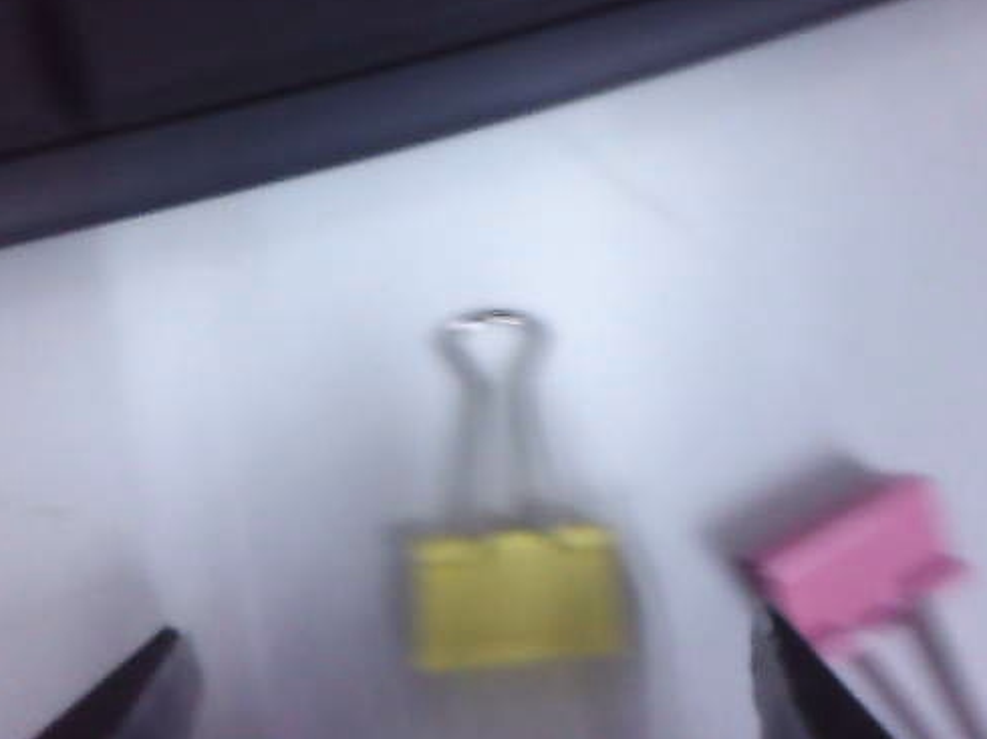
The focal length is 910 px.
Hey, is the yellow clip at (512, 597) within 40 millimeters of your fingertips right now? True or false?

true

